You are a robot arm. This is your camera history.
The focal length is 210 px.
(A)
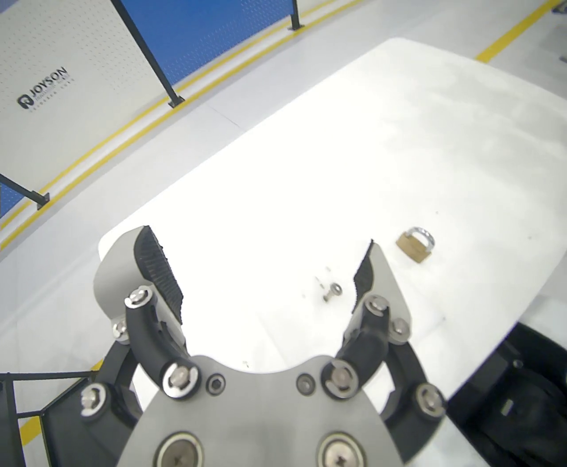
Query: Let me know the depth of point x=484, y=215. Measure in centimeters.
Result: 31.3cm
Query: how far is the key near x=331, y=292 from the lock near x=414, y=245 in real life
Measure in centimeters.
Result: 13.3cm
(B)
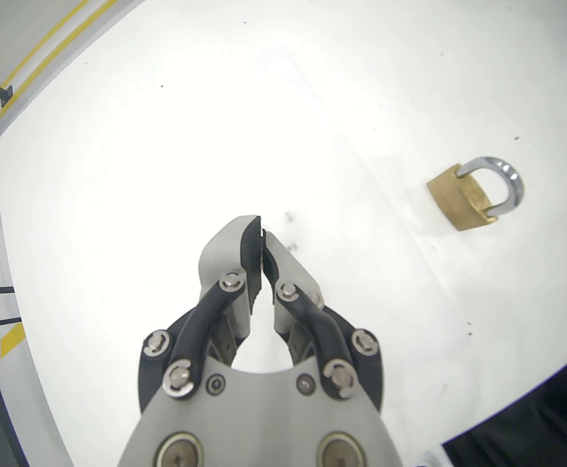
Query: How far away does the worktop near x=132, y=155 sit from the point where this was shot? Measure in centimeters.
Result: 23.2cm
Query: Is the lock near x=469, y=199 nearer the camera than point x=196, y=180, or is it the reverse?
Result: the lock near x=469, y=199
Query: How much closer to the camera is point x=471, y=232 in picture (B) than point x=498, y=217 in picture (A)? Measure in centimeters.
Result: 15.0cm
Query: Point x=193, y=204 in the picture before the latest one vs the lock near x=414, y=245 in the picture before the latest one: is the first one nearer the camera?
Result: no
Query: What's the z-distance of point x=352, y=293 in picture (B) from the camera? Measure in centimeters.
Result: 16.8cm
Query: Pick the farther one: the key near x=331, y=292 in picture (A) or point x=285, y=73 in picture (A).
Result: point x=285, y=73 in picture (A)
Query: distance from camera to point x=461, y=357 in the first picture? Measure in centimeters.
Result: 24.2cm
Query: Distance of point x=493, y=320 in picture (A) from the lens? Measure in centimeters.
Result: 25.1cm
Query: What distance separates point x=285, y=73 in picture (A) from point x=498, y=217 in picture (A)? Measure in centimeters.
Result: 189.9cm
